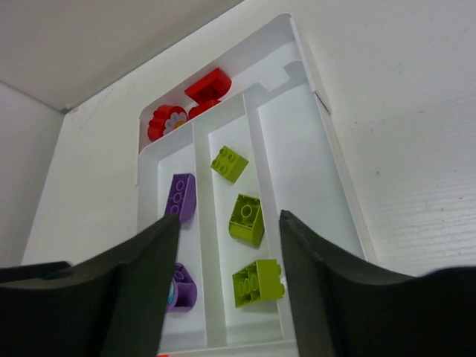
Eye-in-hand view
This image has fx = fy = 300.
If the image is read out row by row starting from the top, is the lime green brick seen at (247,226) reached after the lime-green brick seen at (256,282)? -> No.
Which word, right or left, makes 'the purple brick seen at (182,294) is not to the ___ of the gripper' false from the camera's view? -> Left.
